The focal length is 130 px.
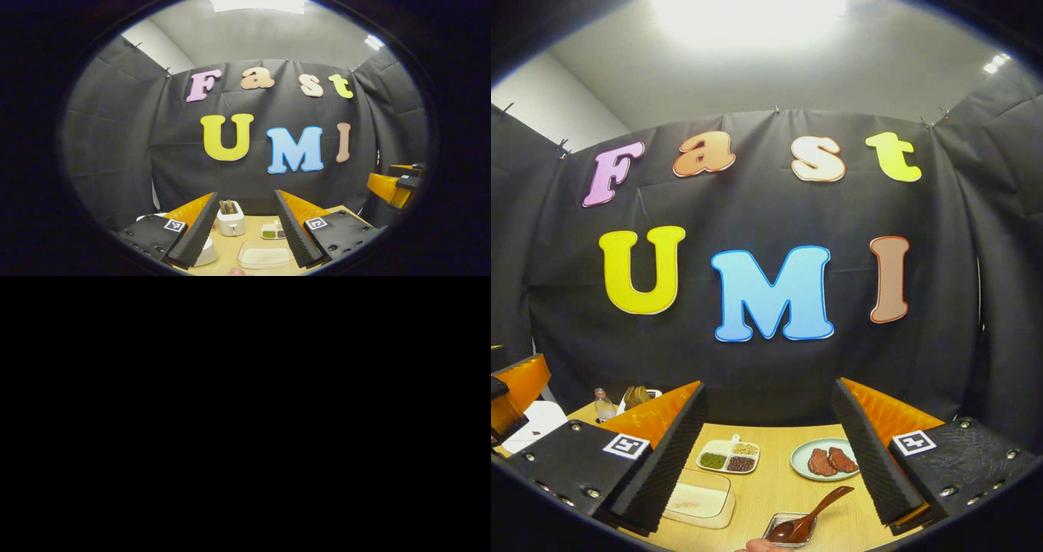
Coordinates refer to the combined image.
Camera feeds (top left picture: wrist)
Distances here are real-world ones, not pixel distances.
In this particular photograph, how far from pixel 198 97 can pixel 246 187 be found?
67.5cm

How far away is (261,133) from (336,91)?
0.640 metres

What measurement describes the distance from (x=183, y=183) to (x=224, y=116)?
526 mm

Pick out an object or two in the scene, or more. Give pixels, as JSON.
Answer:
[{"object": "white rice cooker", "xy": [205, 253]}]

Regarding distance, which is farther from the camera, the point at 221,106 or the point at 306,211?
the point at 221,106

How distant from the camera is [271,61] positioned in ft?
2.270

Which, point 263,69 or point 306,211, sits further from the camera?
point 263,69

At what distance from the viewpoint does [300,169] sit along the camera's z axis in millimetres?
592

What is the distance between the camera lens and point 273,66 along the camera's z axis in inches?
26.75

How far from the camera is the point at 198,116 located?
2.209 ft

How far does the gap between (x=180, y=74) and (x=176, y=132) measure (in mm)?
546

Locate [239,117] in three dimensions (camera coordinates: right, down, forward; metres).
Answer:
(-0.034, -0.136, 0.644)

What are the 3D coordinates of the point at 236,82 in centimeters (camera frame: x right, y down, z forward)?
(-5.1, -41.1, 68.5)

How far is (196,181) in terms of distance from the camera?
633 millimetres

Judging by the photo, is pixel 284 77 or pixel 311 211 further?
pixel 284 77

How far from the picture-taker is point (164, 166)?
657 mm

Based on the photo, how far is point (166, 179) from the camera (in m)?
0.649

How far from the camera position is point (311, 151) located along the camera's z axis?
1.944ft
